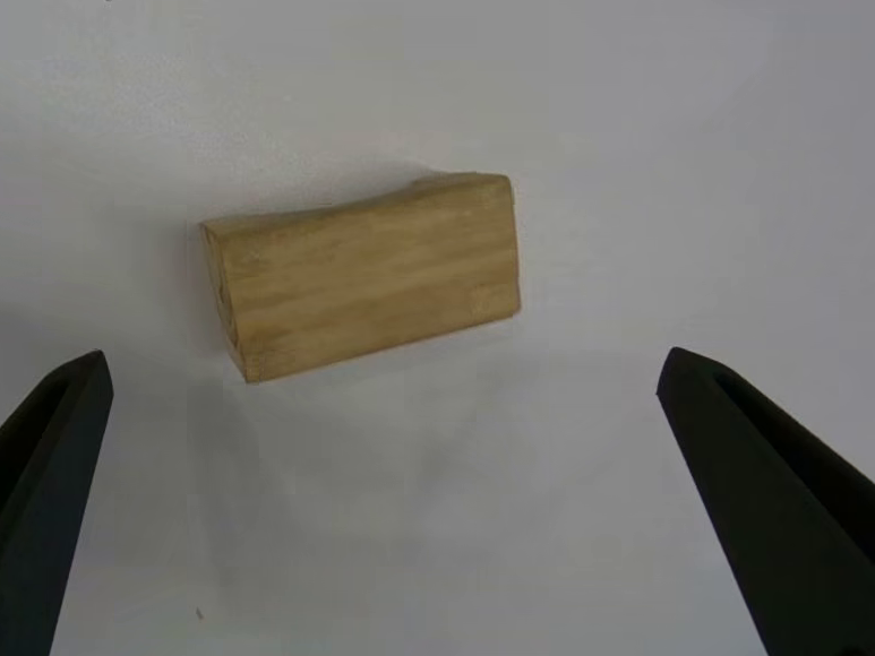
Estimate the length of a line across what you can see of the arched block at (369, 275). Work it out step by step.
True size ≈ 2.9 cm
Edges: (355, 202), (385, 349)
Size in pixels = √((385 − 355)² + (349 − 202)²) = 150 px
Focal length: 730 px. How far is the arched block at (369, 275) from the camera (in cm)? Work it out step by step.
Depth = focal length × true size ÷ size in pixels = 730 × 2.9 ÷ 150 = 14.1 cm
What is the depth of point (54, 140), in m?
0.143
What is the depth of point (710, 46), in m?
0.178
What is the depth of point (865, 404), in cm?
23.1
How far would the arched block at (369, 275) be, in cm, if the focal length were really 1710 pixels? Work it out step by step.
Depth = focal length × true size ÷ size in pixels = 1710 × 2.9 ÷ 150 = 33.1 cm
